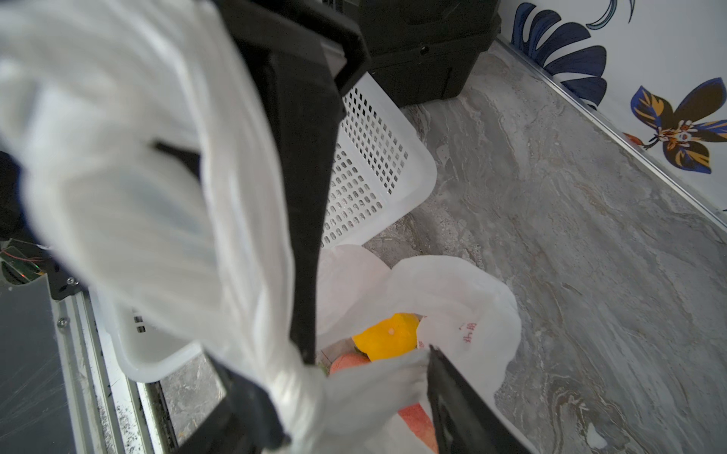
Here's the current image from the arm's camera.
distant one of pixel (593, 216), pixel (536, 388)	pixel (593, 216)
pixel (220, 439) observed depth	6.1 cm
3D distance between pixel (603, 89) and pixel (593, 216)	20.6 cm
